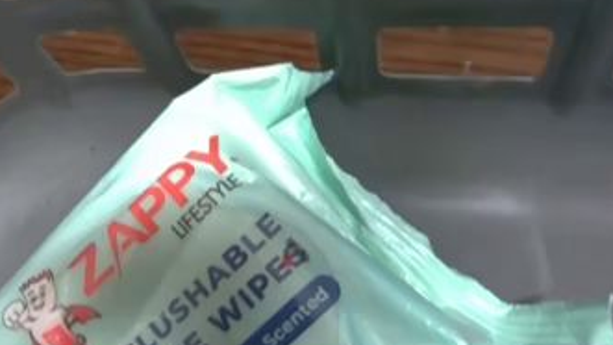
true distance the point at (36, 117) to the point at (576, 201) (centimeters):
11.2
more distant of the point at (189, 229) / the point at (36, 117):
point at (36, 117)
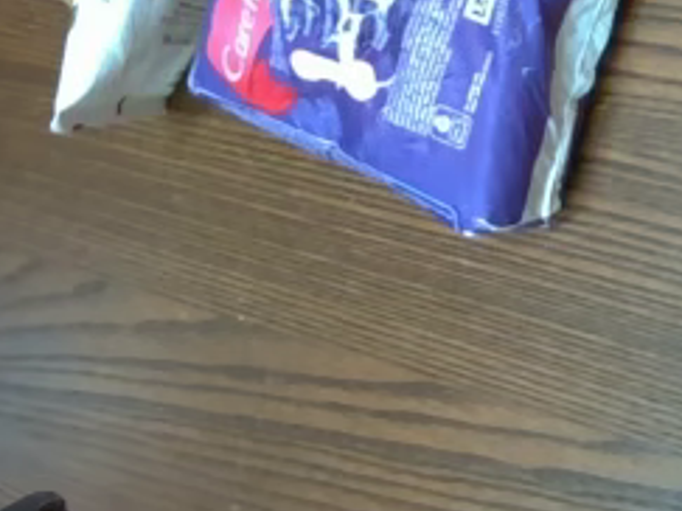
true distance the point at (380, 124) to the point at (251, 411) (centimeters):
17.2
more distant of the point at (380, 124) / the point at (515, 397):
point at (515, 397)
